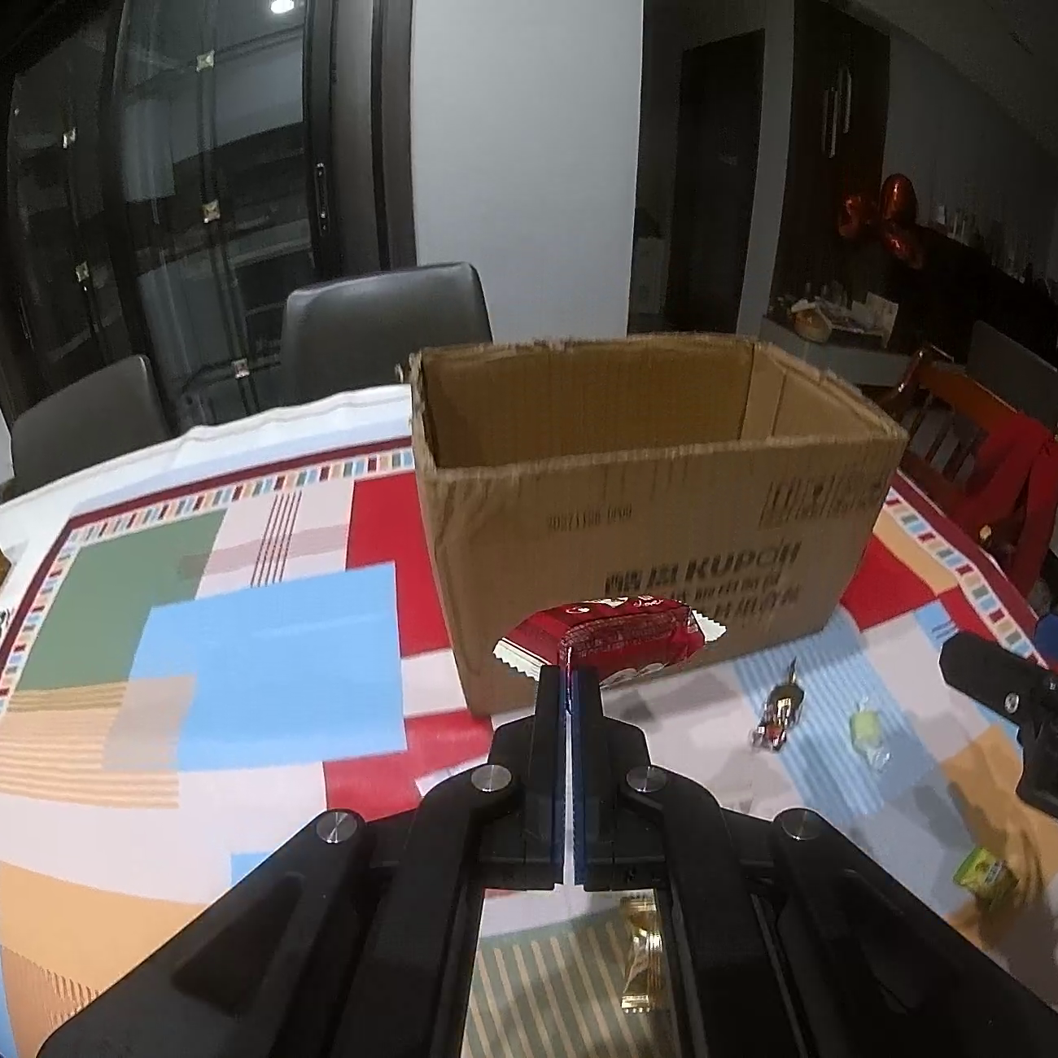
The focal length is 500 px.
Is the red packet more than 5 cm wide from edge to edge? Answer yes or no. -> No
Looking from the red packet in the image, is the gold wrapper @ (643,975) up or down? -> Down
